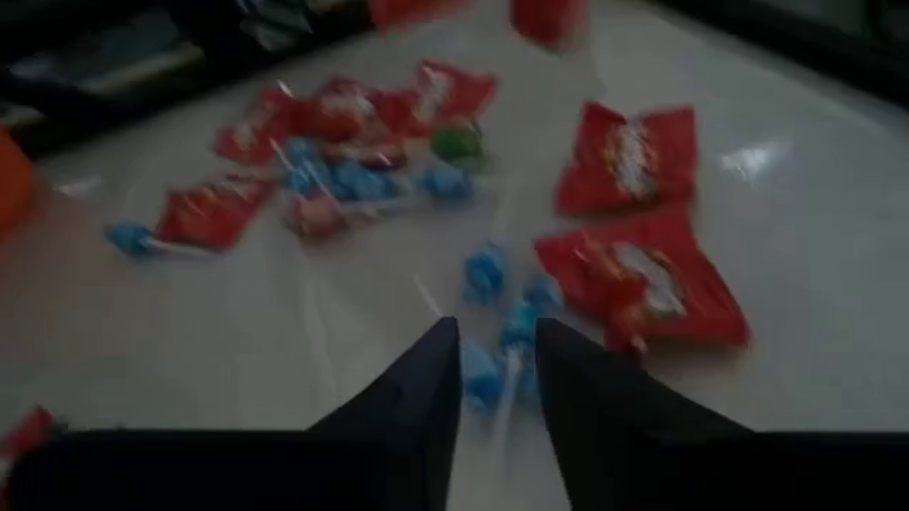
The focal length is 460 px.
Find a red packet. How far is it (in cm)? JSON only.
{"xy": [629, 171], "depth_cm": 24.8}
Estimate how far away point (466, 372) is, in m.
0.184
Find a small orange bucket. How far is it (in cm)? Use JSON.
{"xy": [17, 185], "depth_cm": 37.6}
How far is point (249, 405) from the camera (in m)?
0.217
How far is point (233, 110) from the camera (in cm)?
43.1
